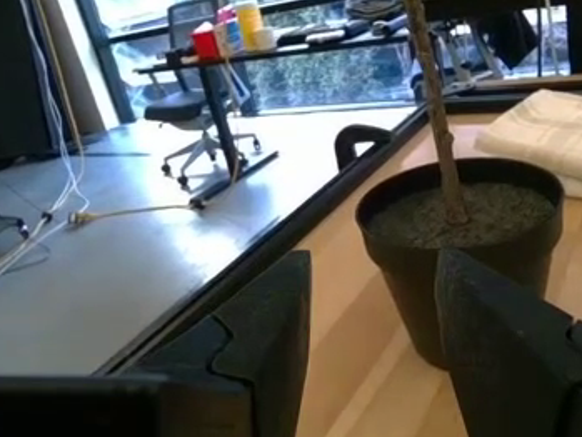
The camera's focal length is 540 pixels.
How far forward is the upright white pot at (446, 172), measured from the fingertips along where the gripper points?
This photo doesn't show any upright white pot.
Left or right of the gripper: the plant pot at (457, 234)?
right
